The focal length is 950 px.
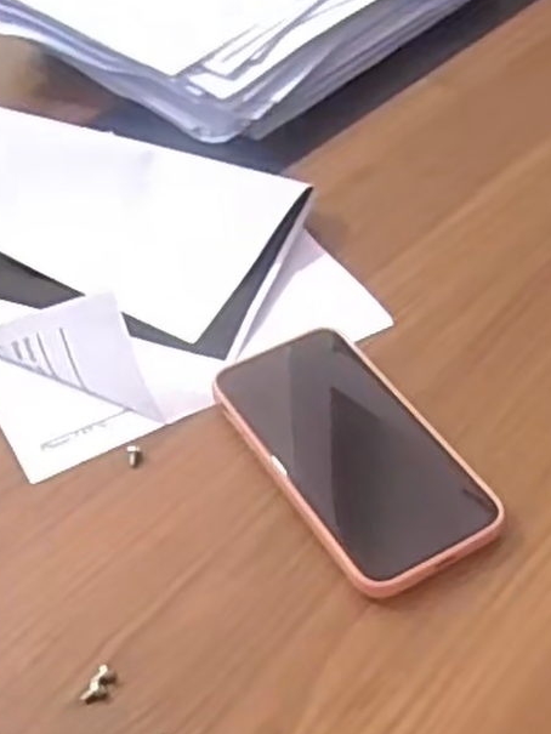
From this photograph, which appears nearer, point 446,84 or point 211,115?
point 211,115

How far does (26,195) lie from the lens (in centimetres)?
57.5

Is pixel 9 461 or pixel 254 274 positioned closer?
pixel 9 461

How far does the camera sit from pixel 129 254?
55.1 cm

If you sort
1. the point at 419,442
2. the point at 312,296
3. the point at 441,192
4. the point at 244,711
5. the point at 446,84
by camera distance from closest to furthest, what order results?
the point at 244,711
the point at 419,442
the point at 312,296
the point at 441,192
the point at 446,84

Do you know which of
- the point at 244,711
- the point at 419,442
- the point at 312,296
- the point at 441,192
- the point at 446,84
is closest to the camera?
the point at 244,711

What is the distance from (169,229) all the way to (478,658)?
0.308 m

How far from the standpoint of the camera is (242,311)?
1.733 ft

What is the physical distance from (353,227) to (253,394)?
16.2 cm

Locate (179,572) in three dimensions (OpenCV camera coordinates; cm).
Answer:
(-4.3, 9.2, 42.0)

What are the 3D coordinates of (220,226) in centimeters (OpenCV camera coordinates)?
(-3.2, -8.1, 55.9)

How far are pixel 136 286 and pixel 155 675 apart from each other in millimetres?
230

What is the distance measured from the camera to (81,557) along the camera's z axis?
1.398 ft

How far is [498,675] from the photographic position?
37.3 centimetres

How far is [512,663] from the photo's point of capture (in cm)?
37.6

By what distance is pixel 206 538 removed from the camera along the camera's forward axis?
16.98 inches

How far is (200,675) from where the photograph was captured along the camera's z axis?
0.380 meters

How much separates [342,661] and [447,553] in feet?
0.219

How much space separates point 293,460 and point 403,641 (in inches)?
4.10

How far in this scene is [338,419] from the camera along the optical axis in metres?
0.462

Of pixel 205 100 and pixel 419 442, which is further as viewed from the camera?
pixel 205 100

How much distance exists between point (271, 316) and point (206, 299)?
0.121 ft

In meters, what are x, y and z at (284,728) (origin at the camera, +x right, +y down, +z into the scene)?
(0.003, 0.142, 0.361)
